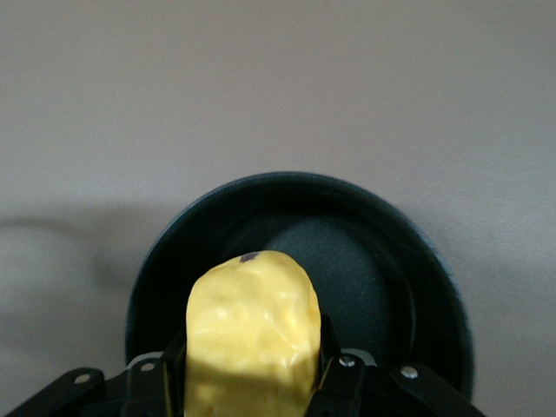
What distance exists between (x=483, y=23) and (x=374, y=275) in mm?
196

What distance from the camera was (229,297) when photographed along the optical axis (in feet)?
0.423

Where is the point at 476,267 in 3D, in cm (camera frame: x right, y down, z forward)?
(13.0, 3.8, 22.1)

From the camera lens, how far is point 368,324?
230 mm

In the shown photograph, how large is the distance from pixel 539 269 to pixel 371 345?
0.118m

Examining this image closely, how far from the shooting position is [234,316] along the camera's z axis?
126mm

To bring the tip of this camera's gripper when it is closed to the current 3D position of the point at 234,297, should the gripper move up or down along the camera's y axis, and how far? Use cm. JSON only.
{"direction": "up", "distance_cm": 2.6}

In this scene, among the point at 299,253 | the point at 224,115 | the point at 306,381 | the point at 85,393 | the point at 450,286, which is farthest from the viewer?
the point at 224,115

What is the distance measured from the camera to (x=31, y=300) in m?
0.293

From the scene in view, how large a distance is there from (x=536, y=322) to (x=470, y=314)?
3.8 cm

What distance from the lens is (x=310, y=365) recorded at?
125 mm

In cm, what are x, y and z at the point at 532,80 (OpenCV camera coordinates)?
(17.1, -8.8, 22.7)

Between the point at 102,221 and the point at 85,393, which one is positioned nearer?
the point at 85,393

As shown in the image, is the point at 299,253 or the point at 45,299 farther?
the point at 45,299

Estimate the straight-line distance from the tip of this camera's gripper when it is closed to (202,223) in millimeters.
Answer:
72

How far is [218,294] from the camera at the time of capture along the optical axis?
5.13 inches

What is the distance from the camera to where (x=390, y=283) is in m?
0.230

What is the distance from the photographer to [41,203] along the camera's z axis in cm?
30.1

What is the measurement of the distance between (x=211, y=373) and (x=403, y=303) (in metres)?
0.151

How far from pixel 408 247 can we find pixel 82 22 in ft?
1.139

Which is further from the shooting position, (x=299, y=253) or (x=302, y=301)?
(x=299, y=253)

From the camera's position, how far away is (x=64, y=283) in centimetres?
28.7

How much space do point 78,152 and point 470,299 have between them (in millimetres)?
333

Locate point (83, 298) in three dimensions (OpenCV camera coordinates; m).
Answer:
(-0.166, 0.075, 0.282)

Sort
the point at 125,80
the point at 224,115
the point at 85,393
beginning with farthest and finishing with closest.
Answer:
the point at 125,80, the point at 224,115, the point at 85,393

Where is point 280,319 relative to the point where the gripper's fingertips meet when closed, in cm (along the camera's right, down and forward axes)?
(1.1, -1.8, -3.7)

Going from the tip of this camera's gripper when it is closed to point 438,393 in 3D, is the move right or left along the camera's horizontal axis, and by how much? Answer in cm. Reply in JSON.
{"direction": "right", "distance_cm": 5.6}
